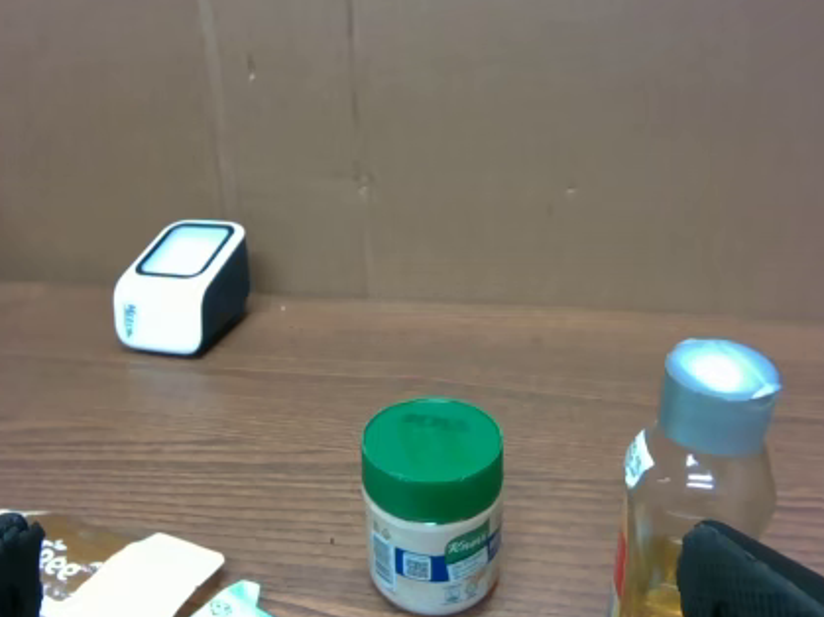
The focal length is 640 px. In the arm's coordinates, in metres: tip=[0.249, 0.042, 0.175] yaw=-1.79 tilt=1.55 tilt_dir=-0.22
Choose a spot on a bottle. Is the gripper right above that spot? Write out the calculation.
Bottle: pixel (699, 464)
Where the gripper would land: below the picture
Offset right in the picture ~ 0.094 m
Offset up in the picture ~ 0.081 m
Picture right, in the arm's axes = (cos(yaw), sin(yaw)) = (cos(-1.79), sin(-1.79)) = (-0.217, -0.976)
Picture up, in the arm's axes = (-sin(yaw), cos(yaw)) = (0.976, -0.217)
Move = offset right * picture right + offset up * picture up = 0.094 * (-0.217, -0.976) + 0.081 * (0.976, -0.217) = (0.059, -0.109) m
Goal = tip + move = (0.249, 0.042) + (0.059, -0.109) = (0.308, -0.067) m
Distance to move = sqrt(0.059**2 + (-0.109)**2) = 0.124 m
Lined up (within 0.02 m)? 0.124 >= 0.02, so no
